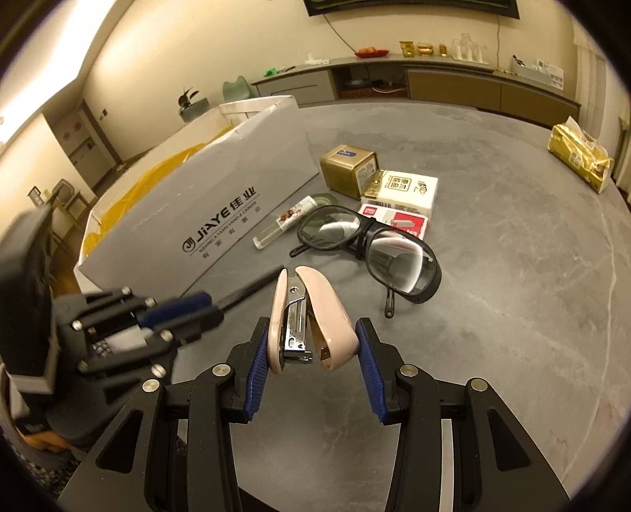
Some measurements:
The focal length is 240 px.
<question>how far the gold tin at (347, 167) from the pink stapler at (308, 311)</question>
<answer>18.2 centimetres or so.</answer>
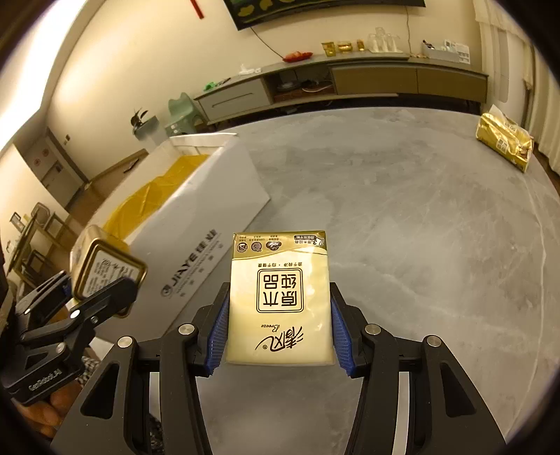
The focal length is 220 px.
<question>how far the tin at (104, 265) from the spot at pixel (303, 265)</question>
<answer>12.1 centimetres or so.</answer>
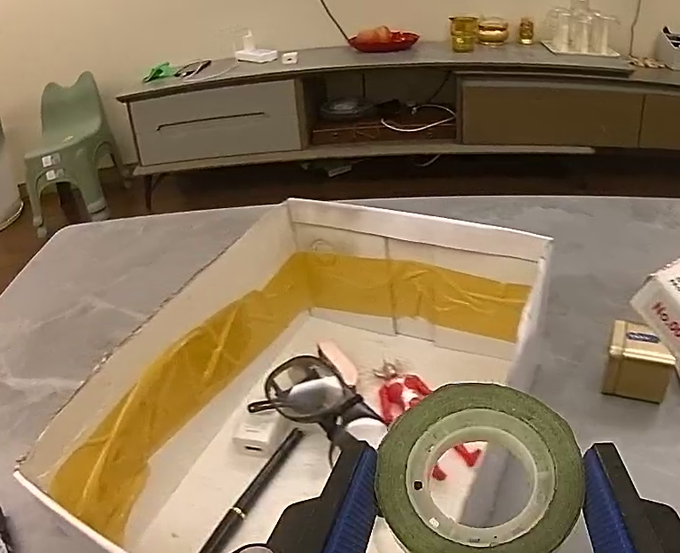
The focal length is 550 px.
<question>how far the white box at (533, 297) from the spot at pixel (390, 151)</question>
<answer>143.6 centimetres or so.</answer>
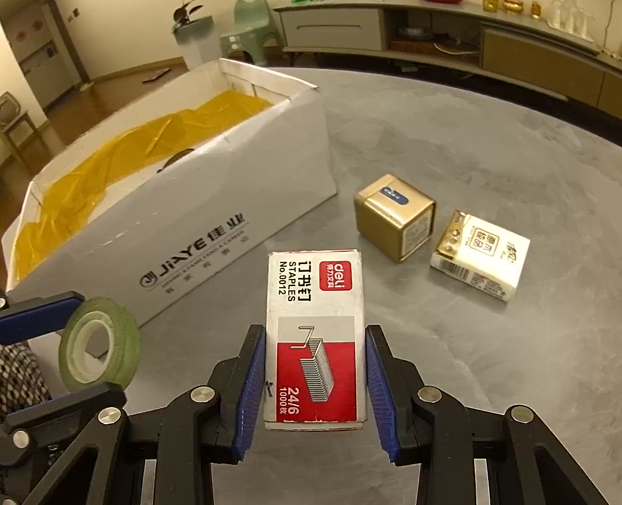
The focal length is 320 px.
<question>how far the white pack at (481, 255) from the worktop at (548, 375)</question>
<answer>11.1 centimetres or so.</answer>
